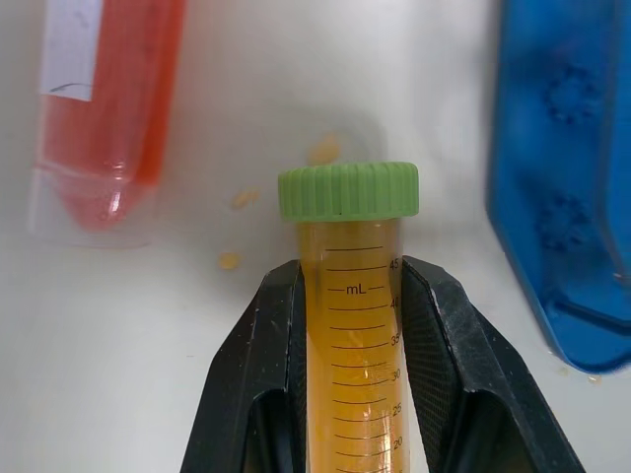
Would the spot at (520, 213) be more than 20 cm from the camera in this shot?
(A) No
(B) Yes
(A)
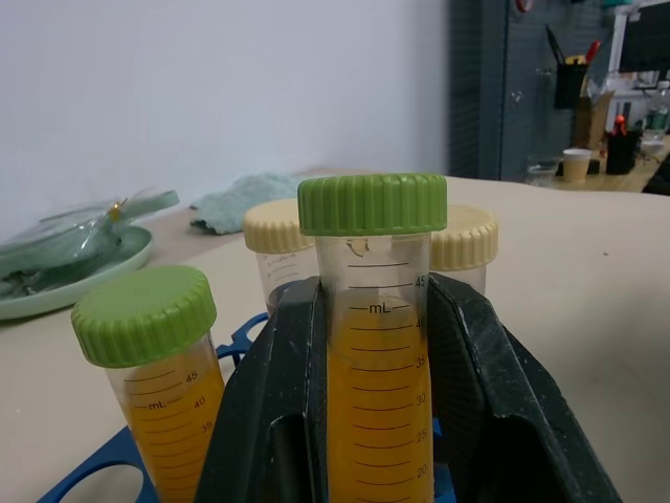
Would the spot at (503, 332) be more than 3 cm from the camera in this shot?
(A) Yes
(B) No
(A)
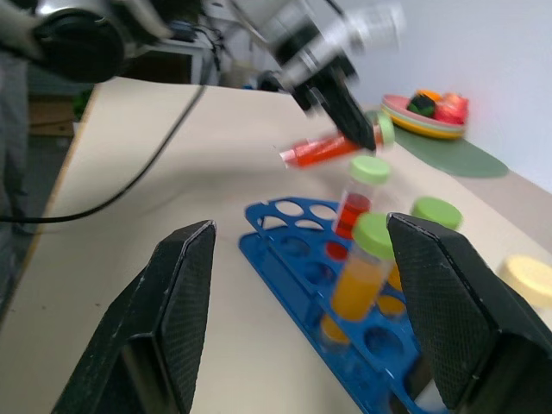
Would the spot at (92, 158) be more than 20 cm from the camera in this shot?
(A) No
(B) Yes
(B)
